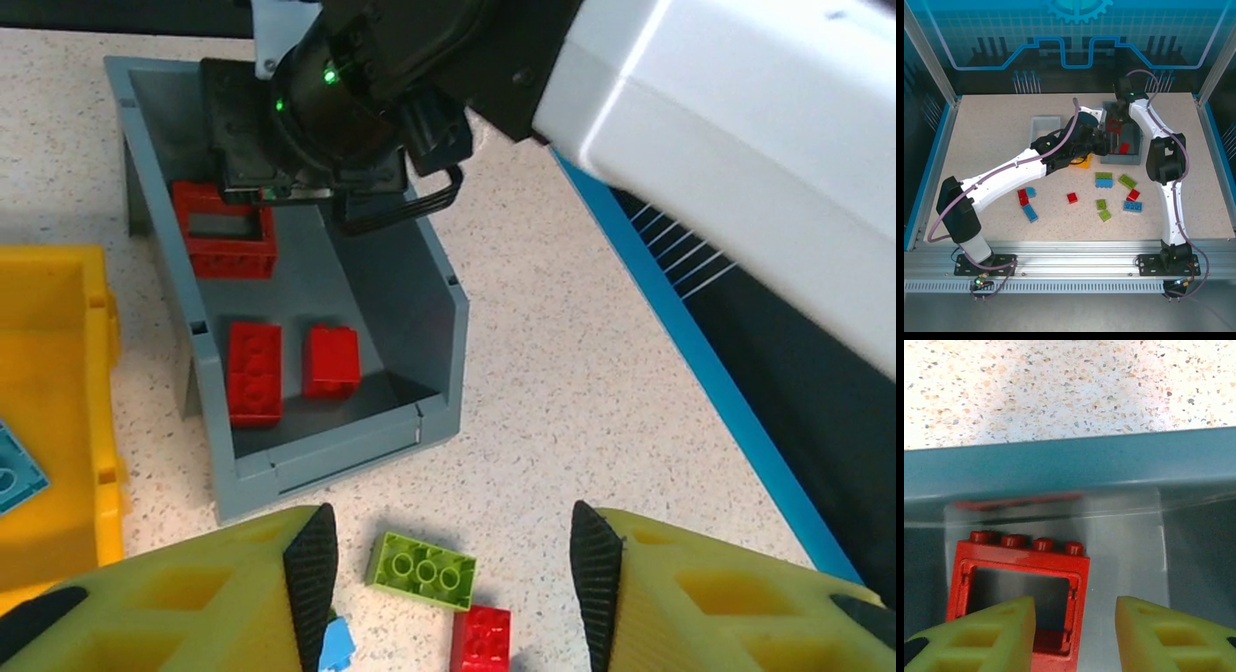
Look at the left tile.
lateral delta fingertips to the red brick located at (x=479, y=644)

right by 1.5 cm

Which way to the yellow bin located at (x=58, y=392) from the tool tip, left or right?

left

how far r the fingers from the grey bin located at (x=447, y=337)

23.9 cm

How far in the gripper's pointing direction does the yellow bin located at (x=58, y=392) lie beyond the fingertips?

18.9 cm

